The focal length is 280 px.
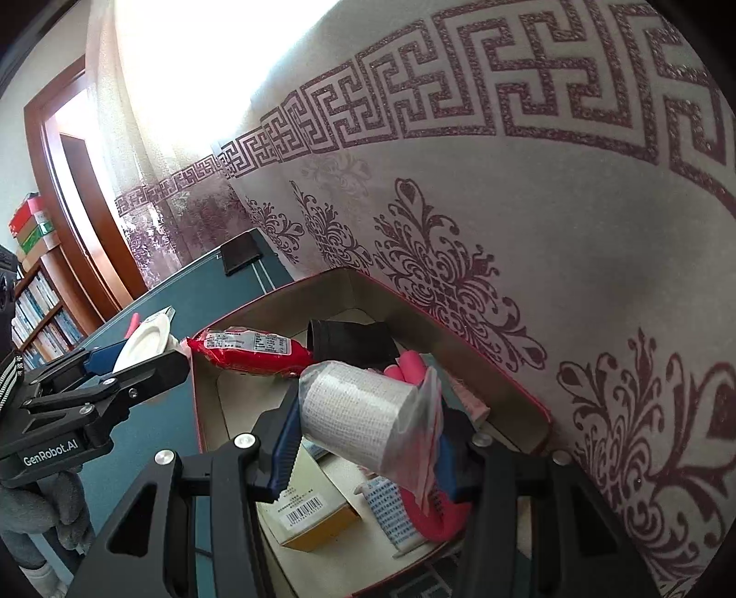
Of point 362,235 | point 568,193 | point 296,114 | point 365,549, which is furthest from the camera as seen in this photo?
point 362,235

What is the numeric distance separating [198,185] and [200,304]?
32.9 cm

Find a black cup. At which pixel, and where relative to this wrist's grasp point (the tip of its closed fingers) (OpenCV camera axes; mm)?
[349,343], offset (-12, -13, 92)

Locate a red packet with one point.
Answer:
[250, 349]

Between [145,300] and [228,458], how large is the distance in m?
0.666

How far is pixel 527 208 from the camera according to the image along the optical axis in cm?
7.8

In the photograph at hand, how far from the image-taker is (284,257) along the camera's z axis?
1.534ft

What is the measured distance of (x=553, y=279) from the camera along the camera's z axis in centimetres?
8.5

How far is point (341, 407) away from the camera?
0.099 meters

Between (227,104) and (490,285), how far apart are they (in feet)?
1.178

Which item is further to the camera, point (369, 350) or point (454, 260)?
point (369, 350)

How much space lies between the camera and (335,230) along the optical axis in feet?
0.821

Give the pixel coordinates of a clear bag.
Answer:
[354,419]

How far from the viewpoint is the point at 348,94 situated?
0.375ft

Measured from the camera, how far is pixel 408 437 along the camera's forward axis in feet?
0.297

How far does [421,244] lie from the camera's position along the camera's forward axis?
0.155 metres

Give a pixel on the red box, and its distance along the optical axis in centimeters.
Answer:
[520,391], 14.0 centimeters

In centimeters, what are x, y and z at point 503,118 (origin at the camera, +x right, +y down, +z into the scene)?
(4.4, -6.0, 6.4)

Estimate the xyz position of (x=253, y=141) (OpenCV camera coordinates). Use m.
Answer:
(-0.130, -0.206, 0.273)

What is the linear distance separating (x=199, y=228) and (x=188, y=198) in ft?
0.277

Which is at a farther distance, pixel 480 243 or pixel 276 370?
pixel 276 370
